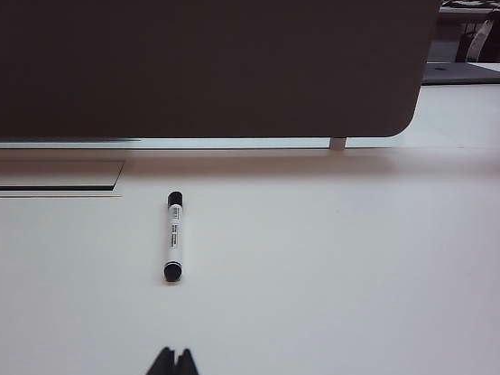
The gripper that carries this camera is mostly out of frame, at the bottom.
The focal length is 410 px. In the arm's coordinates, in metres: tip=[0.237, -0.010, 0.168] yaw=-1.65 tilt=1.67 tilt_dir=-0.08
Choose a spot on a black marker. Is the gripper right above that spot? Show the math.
Black marker: pixel (173, 236)
Where the gripper would land: below the image
Offset right in the image: about -0.033 m
Offset up in the image: about 0.268 m
Image right, in the arm's axes = (cos(yaw), sin(yaw)) = (cos(-1.65), sin(-1.65)) = (-0.079, -0.997)
Image up, in the arm's axes = (-sin(yaw), cos(yaw)) = (0.997, -0.079)
Move = offset right * image right + offset up * image up = -0.033 * (-0.079, -0.997) + 0.268 * (0.997, -0.079) = (0.270, 0.012) m
Target = tip + move = (0.237, -0.010) + (0.270, 0.012) = (0.507, 0.002) m
Length of the move = sqrt(0.270^2 + 0.012^2) = 0.270 m
Lined up (within 0.02 m)? 0.270 >= 0.02, so no
